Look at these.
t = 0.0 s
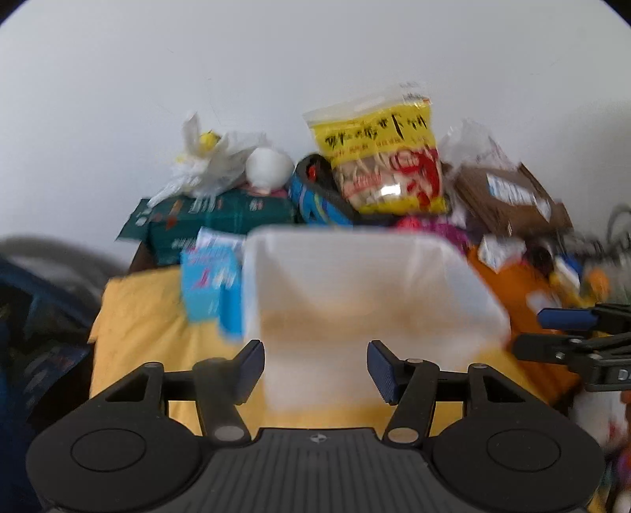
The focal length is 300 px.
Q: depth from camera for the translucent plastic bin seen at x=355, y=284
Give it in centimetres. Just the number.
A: 40.4
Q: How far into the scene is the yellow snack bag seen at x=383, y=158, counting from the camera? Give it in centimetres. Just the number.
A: 52.7
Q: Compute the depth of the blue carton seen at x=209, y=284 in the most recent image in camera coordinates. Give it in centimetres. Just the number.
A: 36.9
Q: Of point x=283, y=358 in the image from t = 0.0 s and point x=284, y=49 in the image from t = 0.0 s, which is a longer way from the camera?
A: point x=284, y=49 in the image from t = 0.0 s
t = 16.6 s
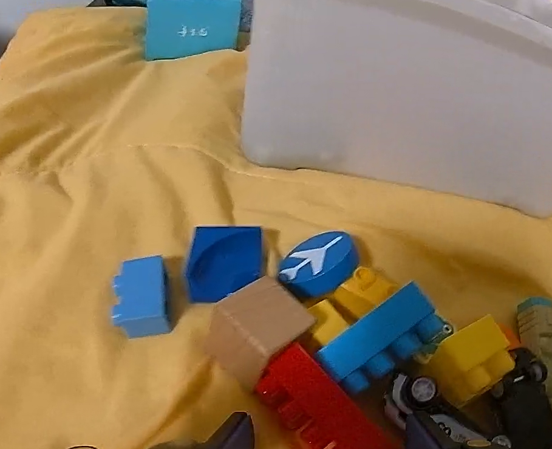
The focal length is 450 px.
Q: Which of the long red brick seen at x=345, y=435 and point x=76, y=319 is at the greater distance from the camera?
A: point x=76, y=319
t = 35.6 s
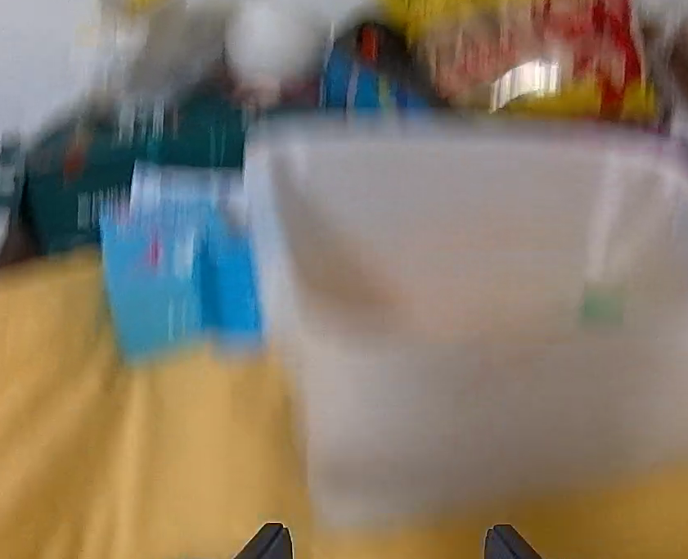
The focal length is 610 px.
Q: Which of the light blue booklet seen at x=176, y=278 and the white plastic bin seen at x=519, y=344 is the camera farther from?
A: light blue booklet
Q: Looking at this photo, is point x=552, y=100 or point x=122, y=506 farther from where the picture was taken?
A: point x=552, y=100
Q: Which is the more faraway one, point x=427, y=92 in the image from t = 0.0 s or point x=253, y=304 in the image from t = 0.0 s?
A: point x=427, y=92 in the image from t = 0.0 s
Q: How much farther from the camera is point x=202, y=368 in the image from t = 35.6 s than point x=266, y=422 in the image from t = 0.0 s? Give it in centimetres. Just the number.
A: 6.5
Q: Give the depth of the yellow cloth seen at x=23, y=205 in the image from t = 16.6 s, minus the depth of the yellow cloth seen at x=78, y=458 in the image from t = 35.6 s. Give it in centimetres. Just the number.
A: -7.2
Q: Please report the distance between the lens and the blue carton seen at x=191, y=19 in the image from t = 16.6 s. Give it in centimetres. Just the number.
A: 35.7
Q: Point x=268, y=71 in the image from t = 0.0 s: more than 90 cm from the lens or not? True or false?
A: false
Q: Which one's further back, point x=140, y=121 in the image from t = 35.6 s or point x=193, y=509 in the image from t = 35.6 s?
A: point x=140, y=121 in the image from t = 35.6 s
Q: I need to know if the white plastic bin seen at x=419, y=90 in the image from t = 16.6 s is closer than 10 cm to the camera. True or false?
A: false
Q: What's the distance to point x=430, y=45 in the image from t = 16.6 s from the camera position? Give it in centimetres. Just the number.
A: 21.4
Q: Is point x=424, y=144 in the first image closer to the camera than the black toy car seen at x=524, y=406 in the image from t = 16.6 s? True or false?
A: false
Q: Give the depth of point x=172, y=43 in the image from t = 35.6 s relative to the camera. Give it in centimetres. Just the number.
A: 48.6
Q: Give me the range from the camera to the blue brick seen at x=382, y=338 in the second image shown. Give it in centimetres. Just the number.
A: 16.3
